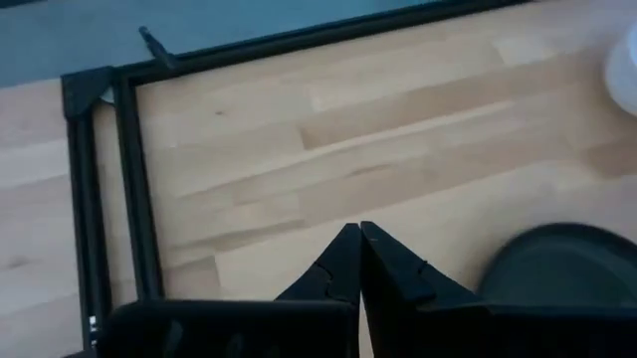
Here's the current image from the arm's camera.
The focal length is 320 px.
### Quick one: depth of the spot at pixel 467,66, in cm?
46.0

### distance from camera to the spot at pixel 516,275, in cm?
36.0

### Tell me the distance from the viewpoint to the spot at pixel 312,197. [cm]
39.1

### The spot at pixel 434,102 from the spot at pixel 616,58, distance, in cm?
26.4

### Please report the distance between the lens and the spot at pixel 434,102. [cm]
43.9

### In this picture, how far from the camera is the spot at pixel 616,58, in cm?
44.3

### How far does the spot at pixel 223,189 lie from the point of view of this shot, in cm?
38.8

